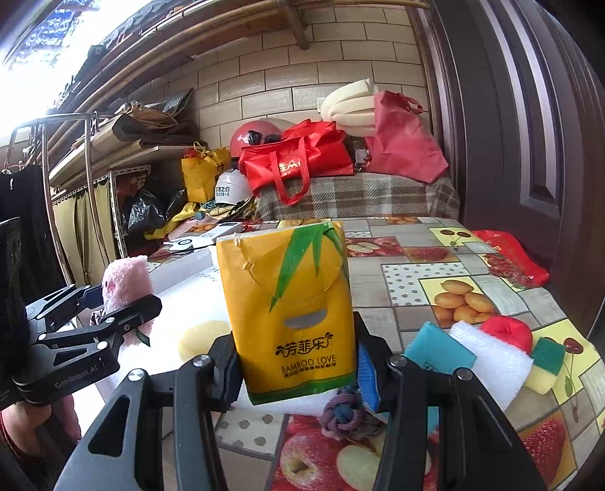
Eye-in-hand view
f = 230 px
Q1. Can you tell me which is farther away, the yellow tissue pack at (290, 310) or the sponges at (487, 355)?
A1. The sponges

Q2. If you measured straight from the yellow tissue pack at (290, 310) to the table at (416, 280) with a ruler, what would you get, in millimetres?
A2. Around 309 millimetres

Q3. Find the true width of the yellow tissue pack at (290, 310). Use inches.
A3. Around 2.0 inches

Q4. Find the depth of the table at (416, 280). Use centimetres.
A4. Around 33.5 centimetres

